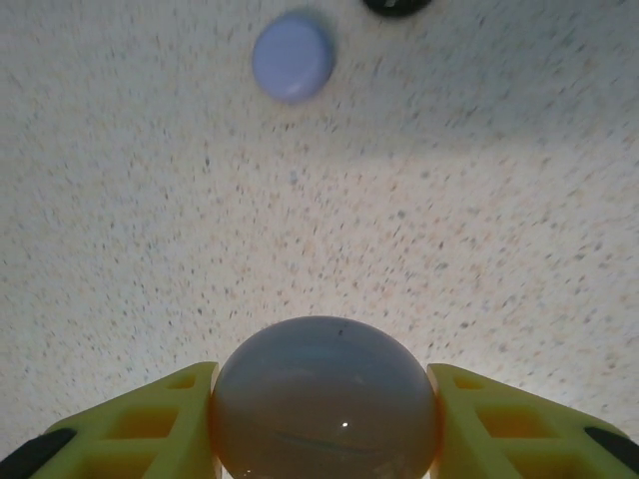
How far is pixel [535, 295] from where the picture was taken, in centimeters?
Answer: 21.5
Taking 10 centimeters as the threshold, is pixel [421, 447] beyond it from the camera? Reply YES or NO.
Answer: NO
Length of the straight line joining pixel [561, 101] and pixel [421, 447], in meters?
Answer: 0.204
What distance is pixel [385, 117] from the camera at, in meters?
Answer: 0.232
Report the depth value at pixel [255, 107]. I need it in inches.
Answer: 10.1
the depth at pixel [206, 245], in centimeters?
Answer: 27.2
